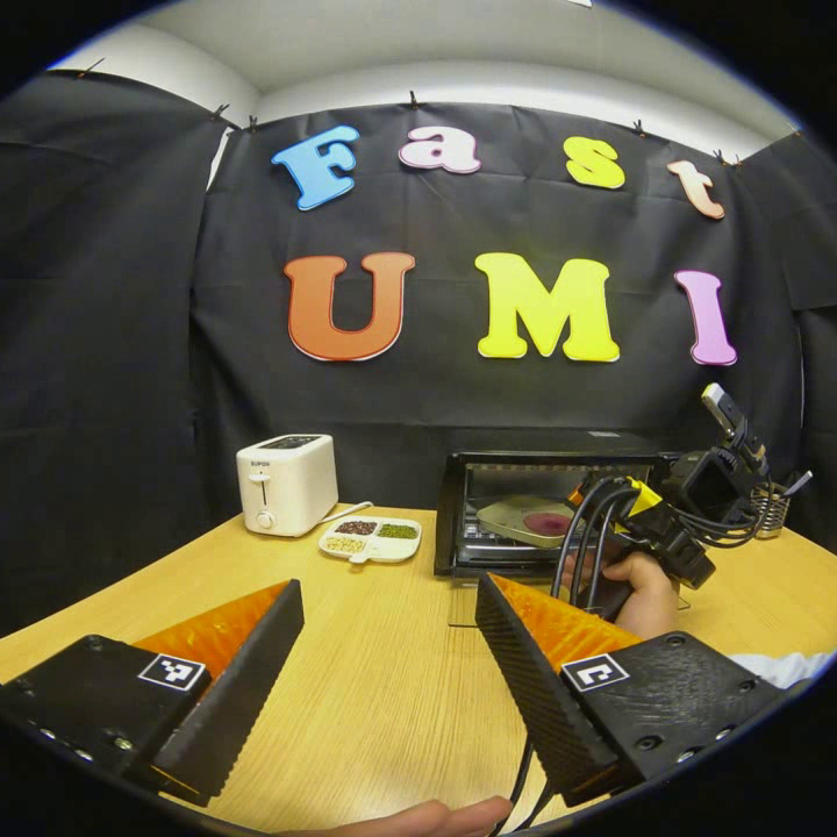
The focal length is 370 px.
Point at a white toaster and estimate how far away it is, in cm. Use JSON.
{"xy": [284, 466], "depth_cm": 53.6}
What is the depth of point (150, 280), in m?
0.620
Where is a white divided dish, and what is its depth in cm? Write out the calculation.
Position in the image: (360, 544)
Edges: (319, 539), (420, 539)
Size in pixels = 420 - 319 = 101 px
Physical size ~ 15.7 cm
Depth = focal length * physical size / size in pixels = 370 * 15.7 / 101 = 57.5 cm
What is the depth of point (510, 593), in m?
0.126
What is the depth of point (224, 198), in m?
0.751
